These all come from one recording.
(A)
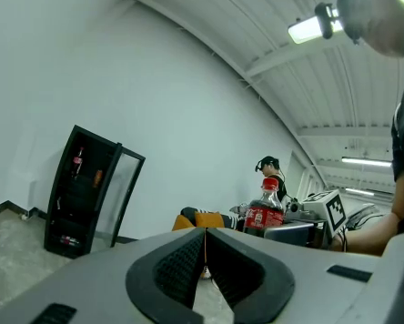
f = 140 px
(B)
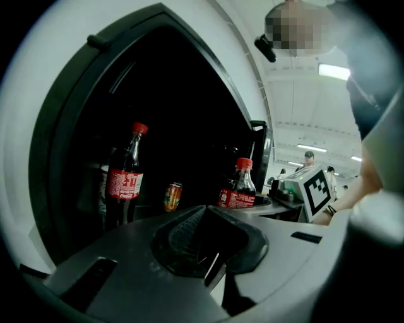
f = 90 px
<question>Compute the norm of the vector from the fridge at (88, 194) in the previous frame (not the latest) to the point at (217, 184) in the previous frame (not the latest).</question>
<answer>Around 5.0 feet.</answer>
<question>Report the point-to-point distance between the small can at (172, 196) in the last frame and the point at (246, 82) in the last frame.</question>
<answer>Around 5.4 feet.</answer>
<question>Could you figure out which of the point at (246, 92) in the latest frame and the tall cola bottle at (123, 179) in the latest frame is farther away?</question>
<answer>The point at (246, 92) in the latest frame.</answer>
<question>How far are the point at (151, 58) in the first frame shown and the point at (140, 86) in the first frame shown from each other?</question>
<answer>Around 1.2 feet.</answer>
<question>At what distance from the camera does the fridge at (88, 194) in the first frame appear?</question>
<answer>Around 3.2 feet.</answer>
